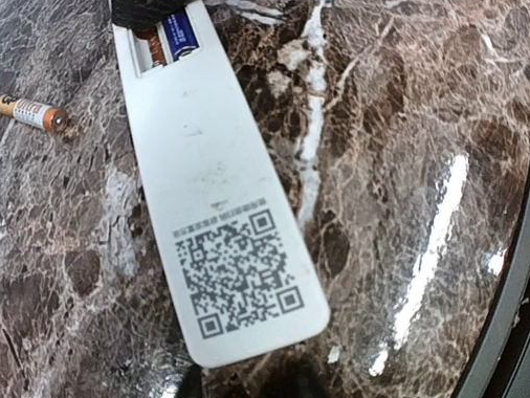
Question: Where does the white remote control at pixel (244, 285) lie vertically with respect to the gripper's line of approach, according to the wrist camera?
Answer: Just 0.032 m up.

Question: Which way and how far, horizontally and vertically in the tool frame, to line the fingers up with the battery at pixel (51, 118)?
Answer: You'd move 0.078 m left and 0.060 m up.

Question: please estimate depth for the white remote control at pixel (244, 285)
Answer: I'd estimate 0.083 m.

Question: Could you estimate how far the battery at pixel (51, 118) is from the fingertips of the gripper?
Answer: That's about 0.117 m.

